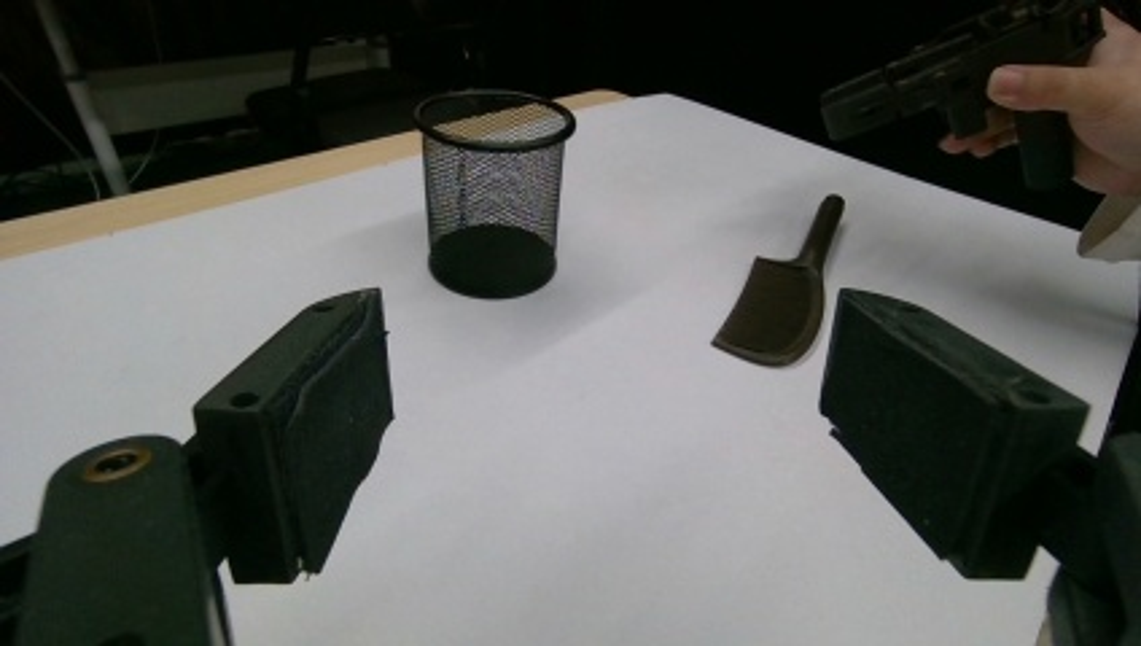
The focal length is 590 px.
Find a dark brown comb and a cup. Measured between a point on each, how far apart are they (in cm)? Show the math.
Dark brown comb: pixel (770, 329), depth: about 34.6 cm
Cup: pixel (480, 240), depth: about 33.3 cm
Offset across the image: about 17.8 cm
Depth offset = 34.6 - 33.3 = 1.3 cm
Total distance = sqrt(offset across the image^2 + depth offset^2) = sqrt(17.8^2 + 1.3^2) = 17.8 cm
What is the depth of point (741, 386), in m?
0.32
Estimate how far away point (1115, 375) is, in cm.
35.2
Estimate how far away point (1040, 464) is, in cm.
7.2
